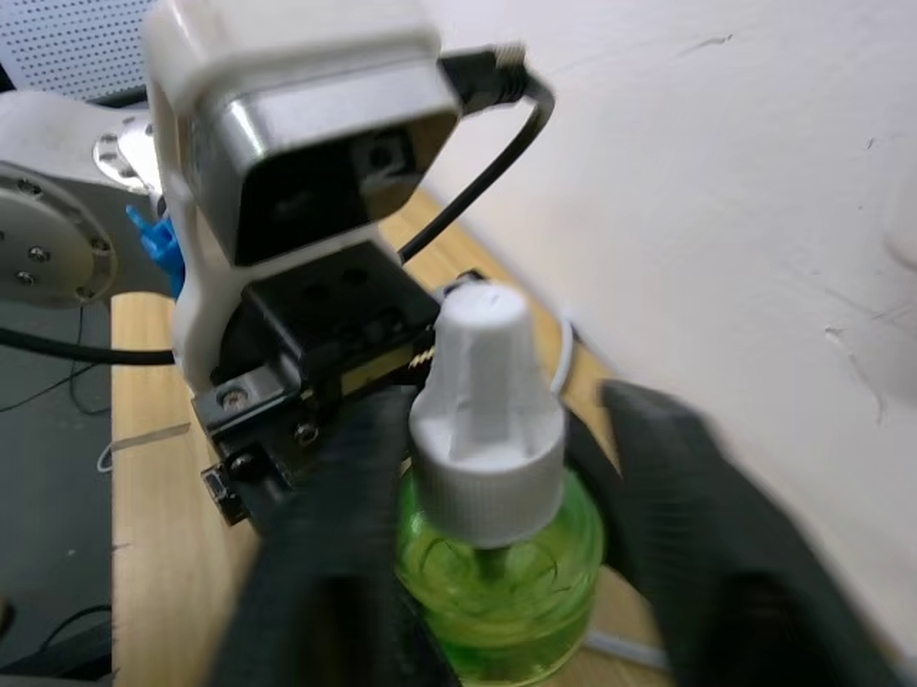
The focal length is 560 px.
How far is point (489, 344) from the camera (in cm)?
8.3
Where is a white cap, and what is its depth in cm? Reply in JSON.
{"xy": [485, 415], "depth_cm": 8.8}
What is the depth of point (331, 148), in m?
0.087
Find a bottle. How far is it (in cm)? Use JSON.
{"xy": [502, 537], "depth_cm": 9.7}
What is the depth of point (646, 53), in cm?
26.8
